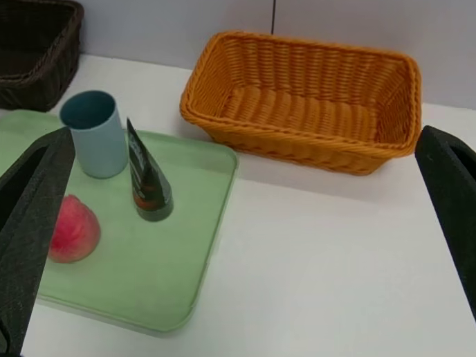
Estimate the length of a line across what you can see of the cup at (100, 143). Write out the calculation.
True size ≈ 11.7 cm
Opposite edges: (80, 92), (114, 175)
Size in pixels = √((114 − 80)² + (175 − 92)²) = 90 px
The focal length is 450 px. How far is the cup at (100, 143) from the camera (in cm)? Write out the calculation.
Depth = focal length × true size / size in pixels = 450 × 11.7 / 90 = 58.5 cm
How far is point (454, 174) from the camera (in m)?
0.100
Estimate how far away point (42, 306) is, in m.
0.503
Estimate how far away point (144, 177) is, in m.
0.491
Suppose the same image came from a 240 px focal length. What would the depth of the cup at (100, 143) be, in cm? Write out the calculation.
Depth = focal length × true size / size in pixels = 240 × 11.7 / 90 = 31.2 cm
